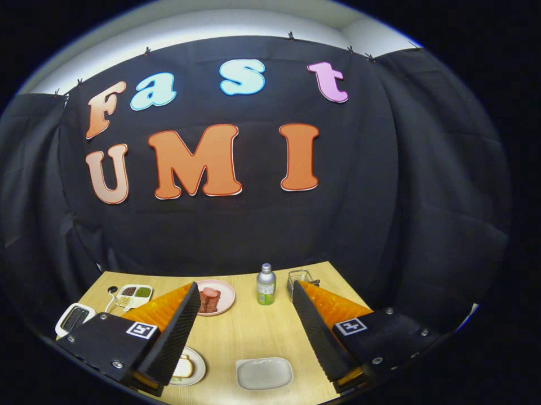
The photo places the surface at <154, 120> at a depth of twenty-two inches.
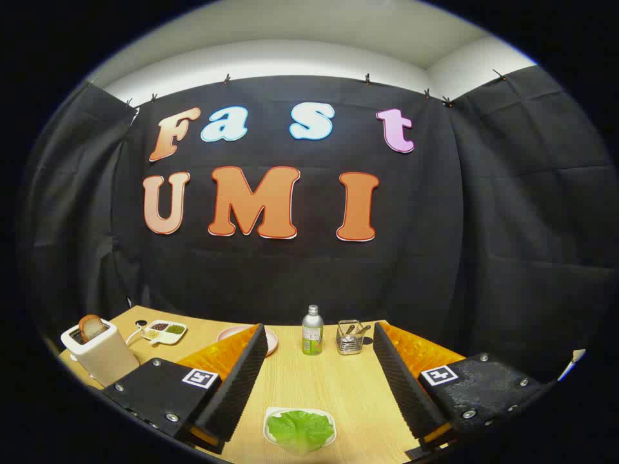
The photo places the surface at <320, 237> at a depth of thirty-one inches.
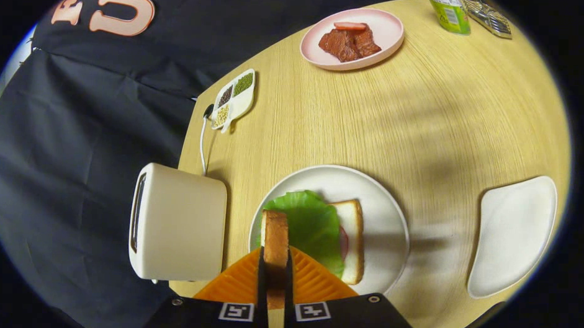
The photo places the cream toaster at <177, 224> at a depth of ten inches.
